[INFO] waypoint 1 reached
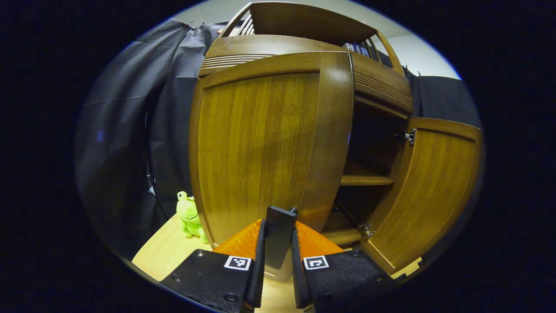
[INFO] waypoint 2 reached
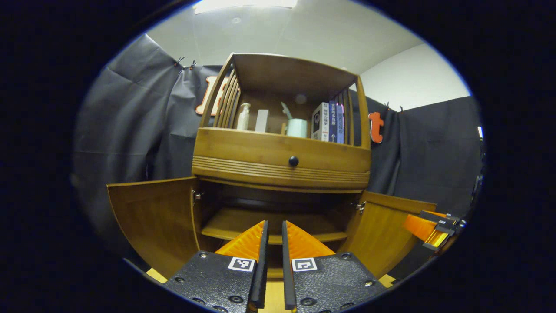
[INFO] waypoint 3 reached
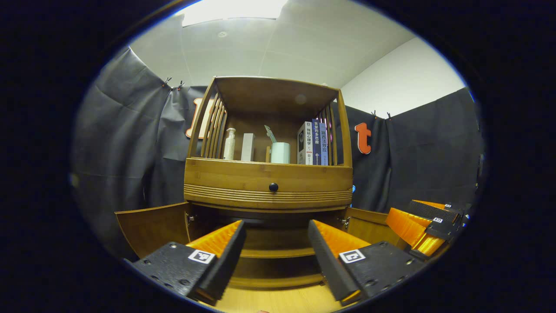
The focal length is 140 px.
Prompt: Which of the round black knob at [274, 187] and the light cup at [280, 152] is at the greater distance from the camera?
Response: light cup

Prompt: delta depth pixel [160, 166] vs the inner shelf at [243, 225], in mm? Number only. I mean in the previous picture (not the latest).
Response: 88

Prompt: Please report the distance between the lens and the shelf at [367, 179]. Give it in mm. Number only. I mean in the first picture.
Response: 303

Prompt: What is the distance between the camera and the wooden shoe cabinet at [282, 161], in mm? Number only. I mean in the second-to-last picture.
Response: 365

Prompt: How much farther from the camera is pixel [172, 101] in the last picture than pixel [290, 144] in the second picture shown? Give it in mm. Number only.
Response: 356

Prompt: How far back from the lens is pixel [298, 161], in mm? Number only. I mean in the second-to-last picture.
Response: 363

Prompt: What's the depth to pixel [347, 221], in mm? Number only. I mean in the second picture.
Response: 432

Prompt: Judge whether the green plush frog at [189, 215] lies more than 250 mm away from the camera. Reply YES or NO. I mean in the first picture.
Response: YES

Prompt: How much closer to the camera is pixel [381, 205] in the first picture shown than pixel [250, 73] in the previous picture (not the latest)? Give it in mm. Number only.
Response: 256

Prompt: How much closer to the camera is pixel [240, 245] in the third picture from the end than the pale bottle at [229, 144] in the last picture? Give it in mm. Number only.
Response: 558

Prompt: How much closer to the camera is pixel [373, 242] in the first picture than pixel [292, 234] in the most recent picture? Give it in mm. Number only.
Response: 291

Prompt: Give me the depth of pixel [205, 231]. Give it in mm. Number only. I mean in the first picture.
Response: 310

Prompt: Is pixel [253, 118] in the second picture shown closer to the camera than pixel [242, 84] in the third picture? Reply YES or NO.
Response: NO

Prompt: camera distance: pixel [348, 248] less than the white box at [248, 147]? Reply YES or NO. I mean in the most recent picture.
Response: YES

